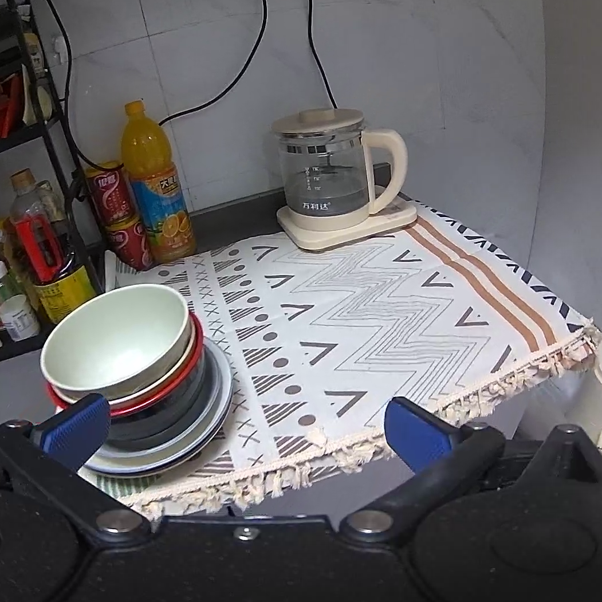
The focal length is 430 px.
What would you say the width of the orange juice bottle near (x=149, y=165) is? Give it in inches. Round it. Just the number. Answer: 3
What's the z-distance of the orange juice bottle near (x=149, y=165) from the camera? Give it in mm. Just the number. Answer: 643
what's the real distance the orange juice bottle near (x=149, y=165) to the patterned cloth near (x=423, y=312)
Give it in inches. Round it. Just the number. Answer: 18
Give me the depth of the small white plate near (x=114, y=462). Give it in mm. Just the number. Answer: 371
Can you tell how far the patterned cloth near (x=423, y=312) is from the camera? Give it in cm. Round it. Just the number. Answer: 51
